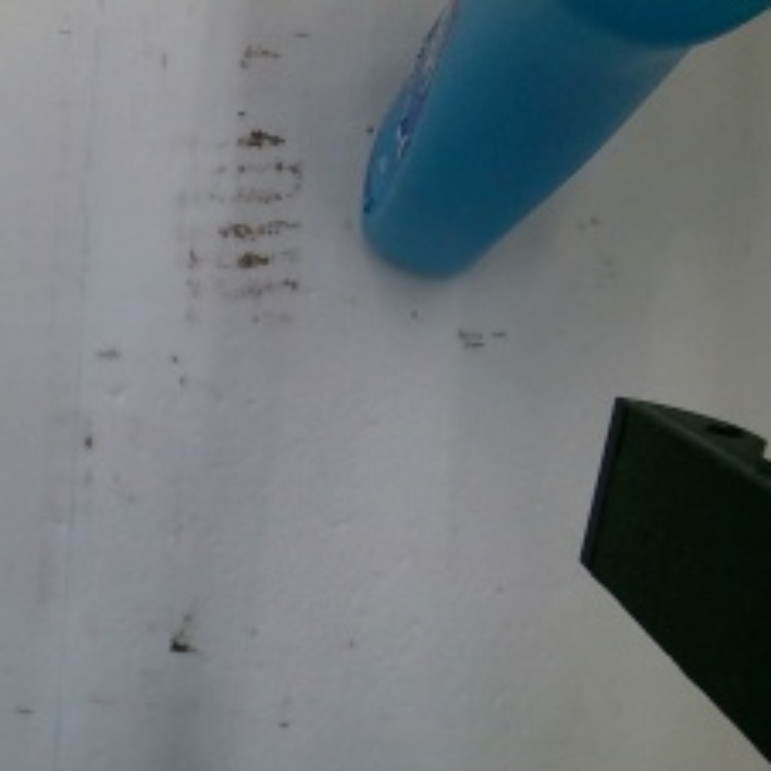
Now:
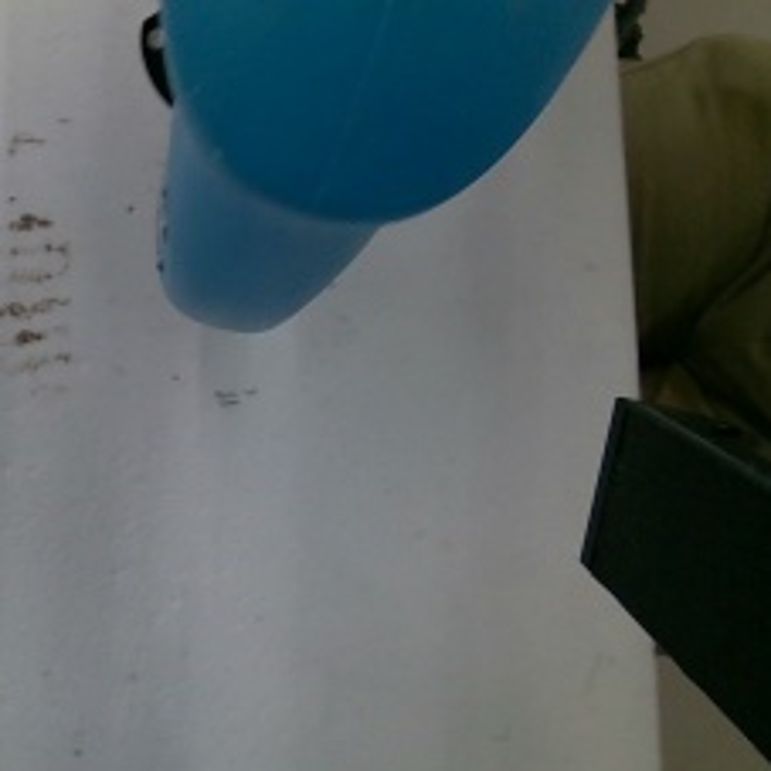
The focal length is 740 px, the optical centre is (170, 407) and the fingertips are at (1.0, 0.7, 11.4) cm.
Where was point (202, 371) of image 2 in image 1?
[444, 309]
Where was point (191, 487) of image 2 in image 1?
[427, 435]
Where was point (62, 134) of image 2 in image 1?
[300, 48]
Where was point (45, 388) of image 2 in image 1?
[269, 316]
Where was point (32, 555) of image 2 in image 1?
[244, 498]
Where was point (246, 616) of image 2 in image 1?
[484, 585]
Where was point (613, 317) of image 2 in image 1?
out of view
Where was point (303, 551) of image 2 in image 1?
[553, 517]
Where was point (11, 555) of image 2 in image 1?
[222, 496]
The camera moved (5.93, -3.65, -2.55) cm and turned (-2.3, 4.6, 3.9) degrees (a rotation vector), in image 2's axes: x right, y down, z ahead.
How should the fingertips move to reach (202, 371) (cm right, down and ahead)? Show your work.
In image 1: (444, 309)
Lens distortion: small
With the camera's turn undone = (444, 309) rotated by (2.3, -4.6, -3.9) degrees = (372, 265)
Shift in x = 372 − 202 = 170 px
Pixels from centre = 372 − 170 = 202 px
Depth = (focal length × move right − pixels from centre × move ahead) / shift = (740 × 5.93 − 202 × (-2.55)) / 170 = (4388.2 − (-515.1)) / 170 = 4903.3 / 170 = 28.8 cm
Right of the camera = (x − centre x) × depth / focal length = (202 − 170) × 28.8 / 740 = 1.2 cm
Down from the camera = (y − centre y) × depth / focal length = (371 − 407) × 28.8 / 740 = -1.4 cm
Offset = (right, down, depth) − fingertips = (1.2, -1.4, 28.8) − (1.0, 0.7, 11.4) = (0.2, -2.1, 17.4) cm
Between the fingers? no
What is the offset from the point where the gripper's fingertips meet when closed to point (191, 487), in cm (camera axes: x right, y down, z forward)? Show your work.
In image 1: (427, 435)
Lens distortion: small
With the camera's turn undone = (427, 435) rotated by (2.3, -4.6, -3.9) degrees = (362, 390)
Shift in x = 362 − 191 = 171 px
Pixels from centre = 362 − 170 = 192 px
Depth = (focal length × move right − pixels from centre × move ahead) / shift = (740 × 5.93 − 192 × (-2.55)) / 171 = (4388.2 − (-489.6)) / 171 = 4877.8 / 171 = 28.5 cm
Right of the camera = (x − centre x) × depth / focal length = (191 − 170) × 28.5 / 740 = 0.8 cm
Down from the camera = (y − centre y) × depth / focal length = (487 − 407) × 28.5 / 740 = 3.1 cm
Offset = (right, down, depth) − fingertips = (0.8, 3.1, 28.5) − (1.0, 0.7, 11.4) = (-0.2, 2.4, 17.1) cm
Between the fingers? no
